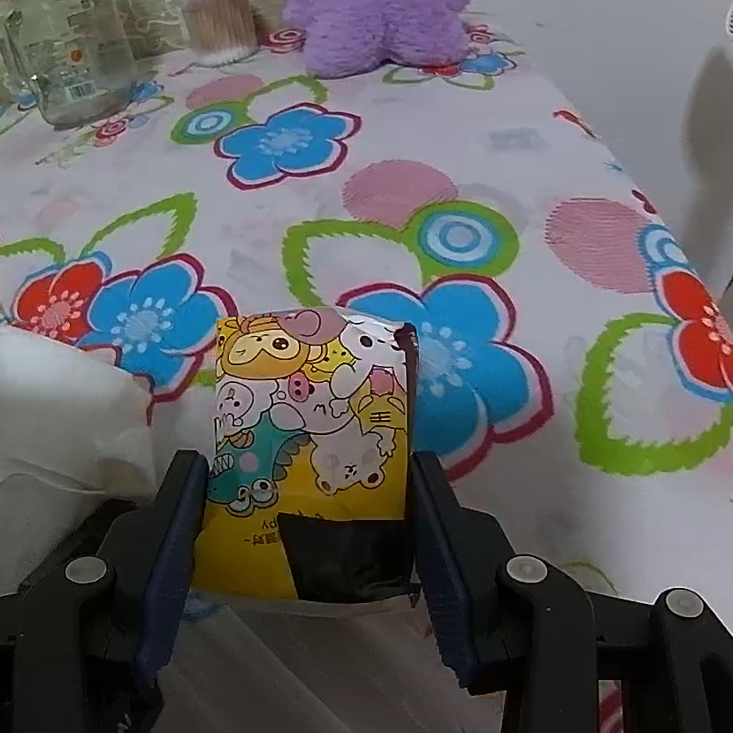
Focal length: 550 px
### The cartoon-printed soft pack at pixel (306, 494): how wide? Reply in plain English.
Just about 41 mm.

### Depth estimate for the cartoon-printed soft pack at pixel (306, 494), please. Reply in plain English.
Around 108 mm.

